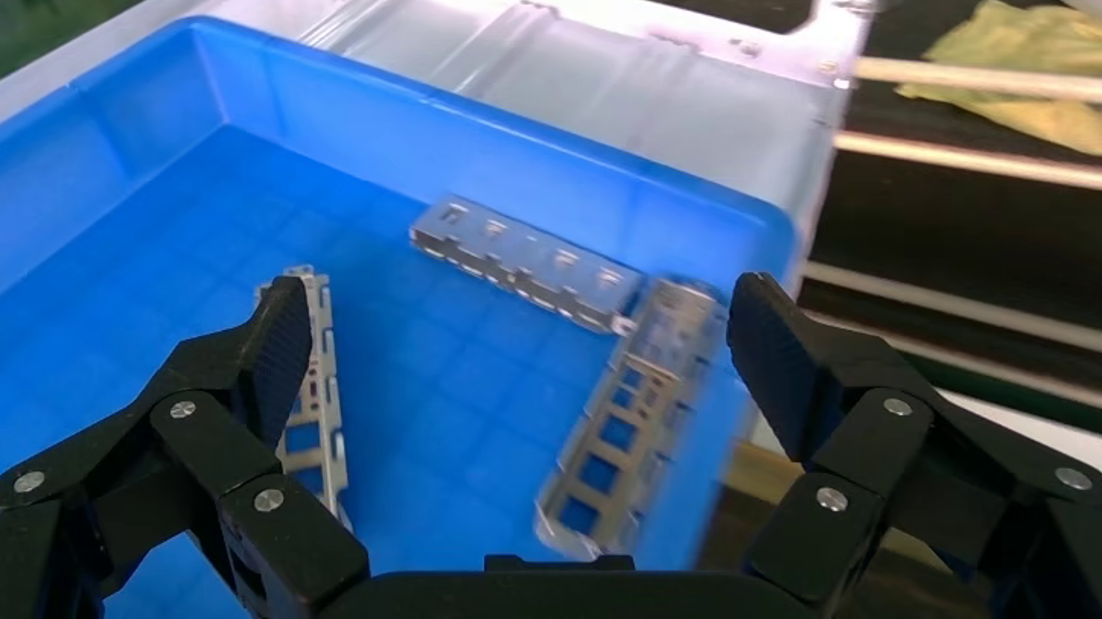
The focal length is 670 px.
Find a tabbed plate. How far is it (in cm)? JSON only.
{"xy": [527, 263], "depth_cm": 32.6}
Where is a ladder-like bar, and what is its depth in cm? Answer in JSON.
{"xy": [624, 414], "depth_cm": 27.6}
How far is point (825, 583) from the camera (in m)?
0.07
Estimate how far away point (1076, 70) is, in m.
0.80
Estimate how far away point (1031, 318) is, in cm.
100.8
